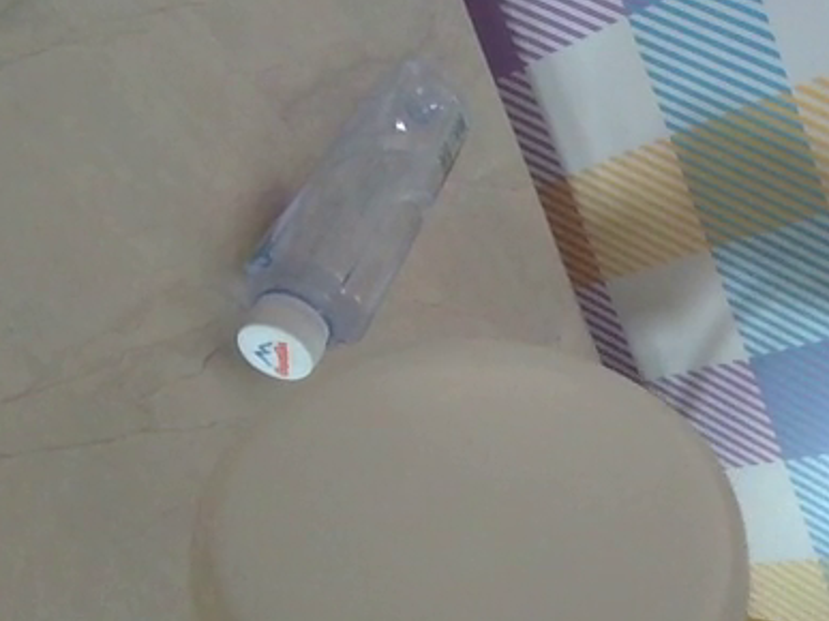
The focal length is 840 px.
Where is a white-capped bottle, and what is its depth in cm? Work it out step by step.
Position in the image: (320, 273)
Endpoints: (301, 193), (408, 252)
Size in the image = √((408 - 301)² + (252 - 193)²) = 122 px
Physical size ≈ 5.2 cm
Depth = focal length × physical size / size in the image = 840 × 5.2 / 122 = 35.8 cm
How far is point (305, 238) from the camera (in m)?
0.340
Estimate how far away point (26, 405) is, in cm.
27.0
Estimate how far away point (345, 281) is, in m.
0.335
